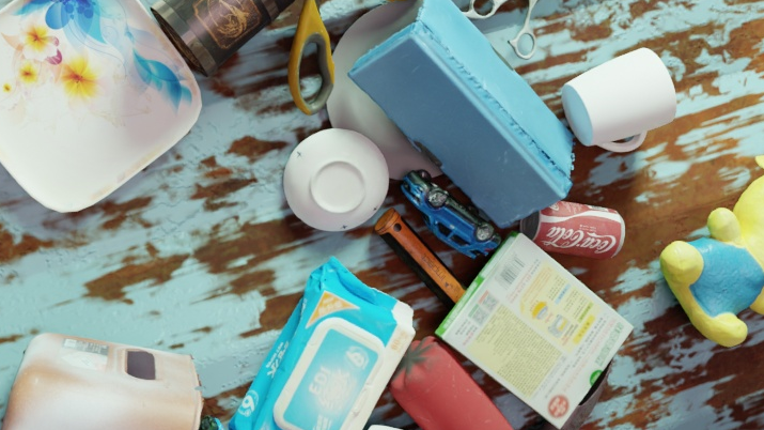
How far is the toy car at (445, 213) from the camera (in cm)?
97.2
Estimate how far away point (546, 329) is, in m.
0.980
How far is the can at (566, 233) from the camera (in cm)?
101.2
